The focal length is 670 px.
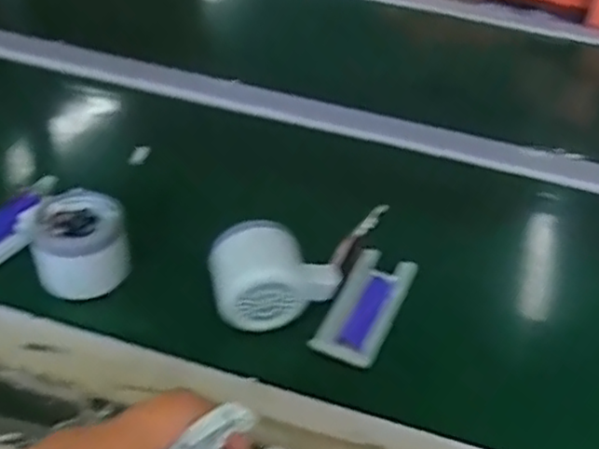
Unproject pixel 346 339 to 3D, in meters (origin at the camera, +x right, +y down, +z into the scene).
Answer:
(0.030, 0.074, 0.434)

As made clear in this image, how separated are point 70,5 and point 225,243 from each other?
0.879 metres

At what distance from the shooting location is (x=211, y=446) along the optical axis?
0.257m

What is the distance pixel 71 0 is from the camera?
1.146 meters

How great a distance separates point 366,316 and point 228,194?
1.141ft

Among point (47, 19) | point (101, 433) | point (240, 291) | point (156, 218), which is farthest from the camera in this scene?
point (47, 19)

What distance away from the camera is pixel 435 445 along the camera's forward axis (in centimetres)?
39.0

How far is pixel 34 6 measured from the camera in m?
1.133

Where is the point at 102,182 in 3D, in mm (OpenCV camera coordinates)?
(-210, -45, 735)

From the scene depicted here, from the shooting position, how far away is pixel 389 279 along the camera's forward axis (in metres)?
0.485

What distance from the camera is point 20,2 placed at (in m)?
1.119

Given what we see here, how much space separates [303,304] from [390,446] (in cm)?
10.7

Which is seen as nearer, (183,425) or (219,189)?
(183,425)

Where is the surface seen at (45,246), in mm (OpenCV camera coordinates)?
(-167, 14, 451)

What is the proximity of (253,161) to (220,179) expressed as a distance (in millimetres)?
42

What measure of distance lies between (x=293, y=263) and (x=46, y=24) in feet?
3.078

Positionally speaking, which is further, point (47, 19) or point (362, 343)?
point (47, 19)

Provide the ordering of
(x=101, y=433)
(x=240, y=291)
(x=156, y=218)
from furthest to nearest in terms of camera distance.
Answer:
(x=156, y=218) > (x=240, y=291) > (x=101, y=433)

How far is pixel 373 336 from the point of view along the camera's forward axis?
0.451 m

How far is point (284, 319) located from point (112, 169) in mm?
351

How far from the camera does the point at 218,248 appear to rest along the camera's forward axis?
44.3cm

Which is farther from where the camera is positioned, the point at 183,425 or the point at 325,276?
the point at 325,276

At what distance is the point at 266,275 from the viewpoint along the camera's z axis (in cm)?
42.9
